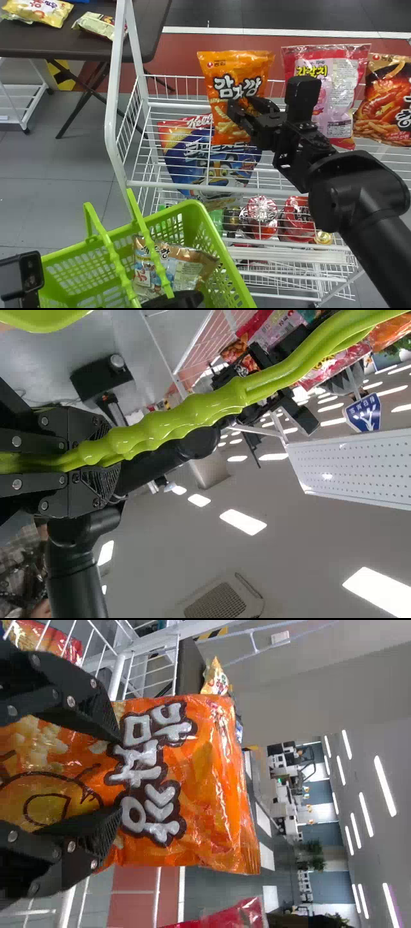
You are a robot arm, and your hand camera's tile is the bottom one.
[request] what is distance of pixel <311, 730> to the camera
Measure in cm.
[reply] Approximately 206.0 centimeters.
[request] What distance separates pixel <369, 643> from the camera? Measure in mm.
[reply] The depth is 1427 millimeters.
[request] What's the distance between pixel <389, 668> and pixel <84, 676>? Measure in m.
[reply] About 1.867 meters apart.
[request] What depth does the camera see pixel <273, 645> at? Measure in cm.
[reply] Roughly 157.8 centimeters.
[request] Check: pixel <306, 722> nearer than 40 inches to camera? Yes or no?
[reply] no
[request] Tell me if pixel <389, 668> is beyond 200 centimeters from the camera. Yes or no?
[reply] no
